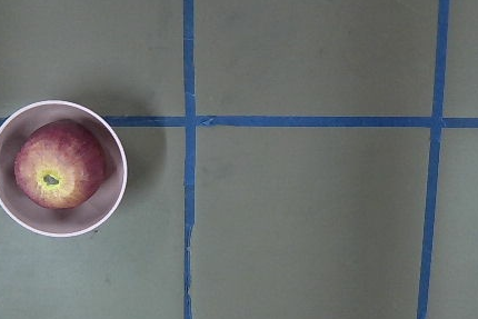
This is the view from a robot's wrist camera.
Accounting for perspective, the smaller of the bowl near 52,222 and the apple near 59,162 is the apple.
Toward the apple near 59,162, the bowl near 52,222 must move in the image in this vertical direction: up.
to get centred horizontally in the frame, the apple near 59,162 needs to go right.
